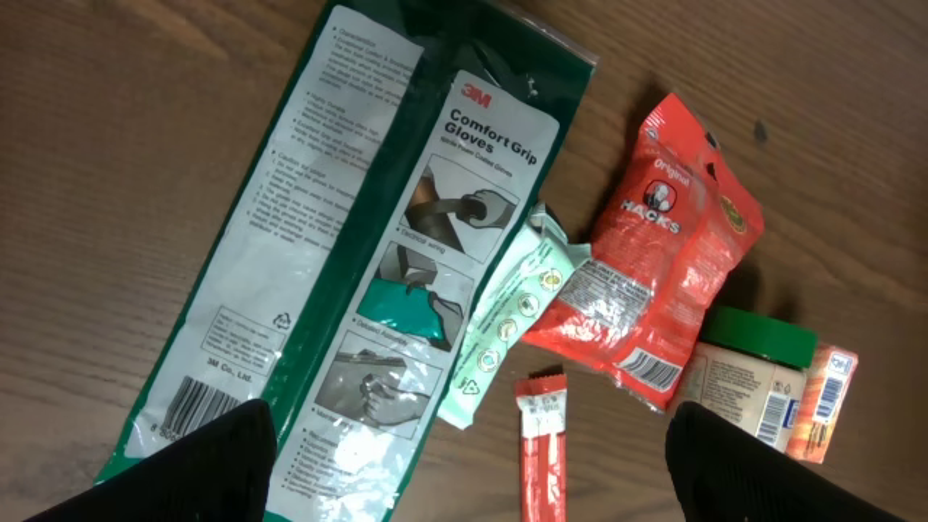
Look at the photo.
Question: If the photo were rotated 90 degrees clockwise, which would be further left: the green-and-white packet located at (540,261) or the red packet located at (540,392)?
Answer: the red packet

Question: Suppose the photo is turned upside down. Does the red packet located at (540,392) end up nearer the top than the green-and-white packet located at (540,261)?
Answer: yes

